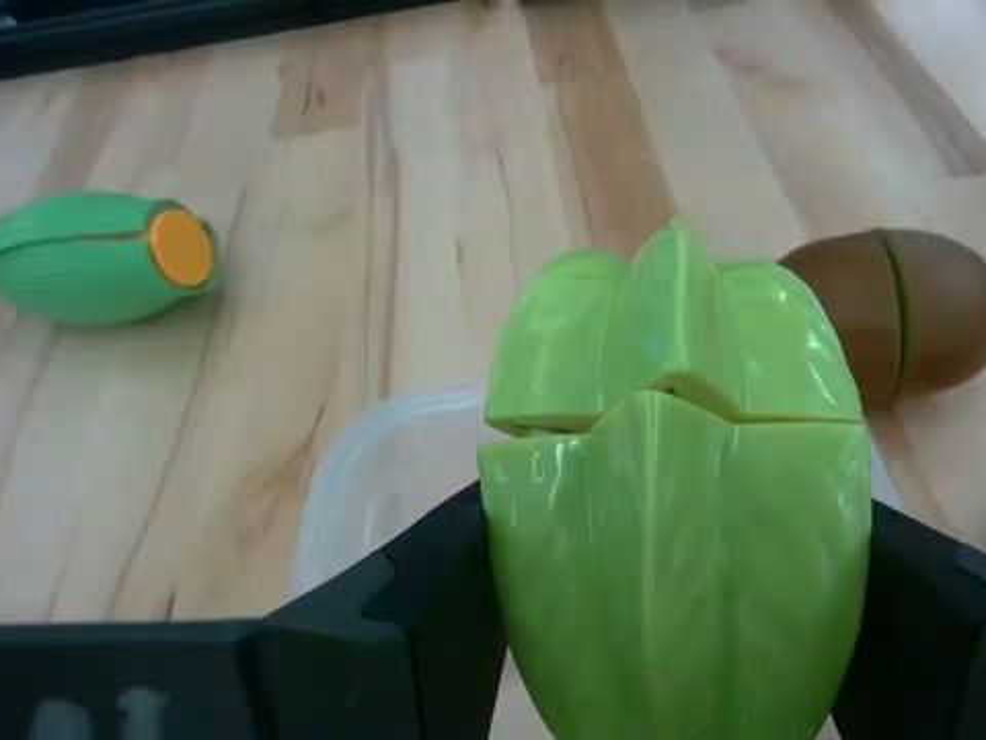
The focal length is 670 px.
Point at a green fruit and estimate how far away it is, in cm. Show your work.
Pixel: (89, 257)
Opposite edges: (91, 194), (91, 323)
Apparent span = 323 − 194 = 129 px
True span ≈ 4.7 cm
Depth = focal length × true span / apparent span = 670 × 4.7 / 129 = 24.4 cm
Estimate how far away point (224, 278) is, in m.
0.266
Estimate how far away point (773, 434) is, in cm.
7.7
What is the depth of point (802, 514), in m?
0.074
